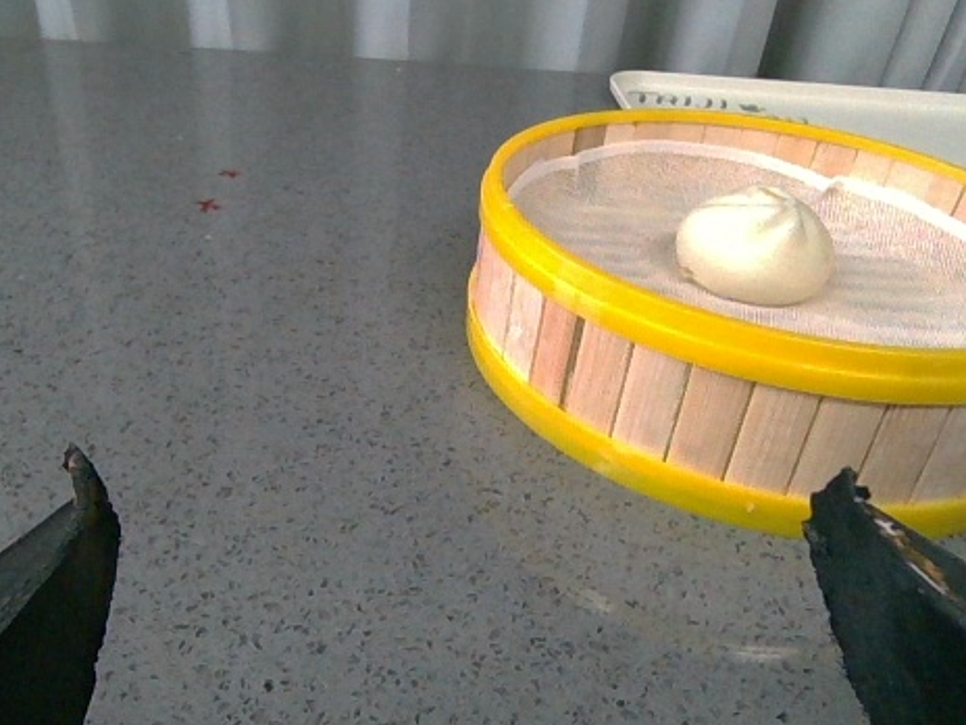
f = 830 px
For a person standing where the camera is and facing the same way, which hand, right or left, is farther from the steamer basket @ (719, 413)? left
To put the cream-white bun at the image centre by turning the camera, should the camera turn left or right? right
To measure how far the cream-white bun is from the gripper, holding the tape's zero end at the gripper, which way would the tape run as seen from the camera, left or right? right
